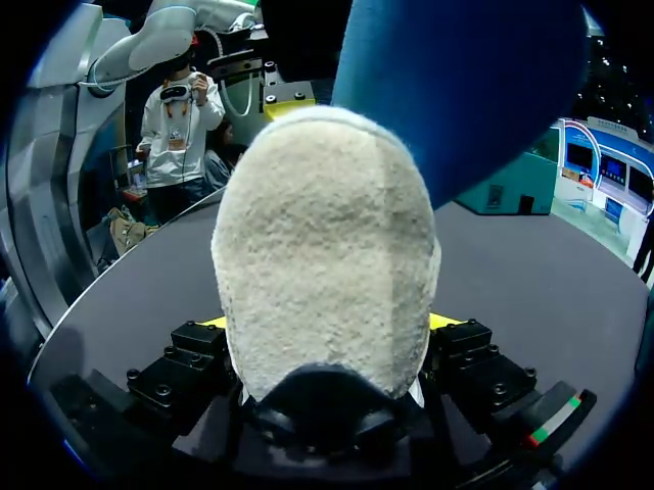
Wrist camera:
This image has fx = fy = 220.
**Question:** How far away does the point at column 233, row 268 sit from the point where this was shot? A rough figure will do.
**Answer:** I'd estimate 5 centimeters.

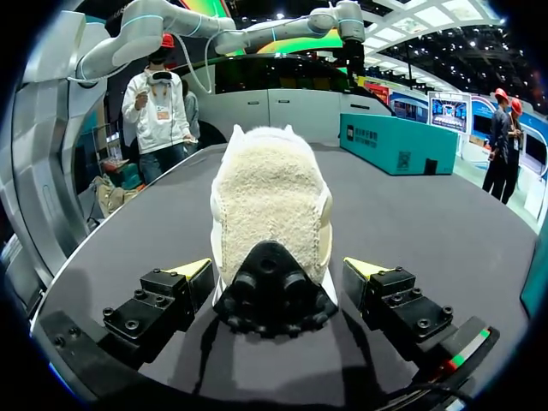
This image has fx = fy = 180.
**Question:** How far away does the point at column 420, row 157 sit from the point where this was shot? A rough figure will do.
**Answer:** I'd estimate 35 centimeters.

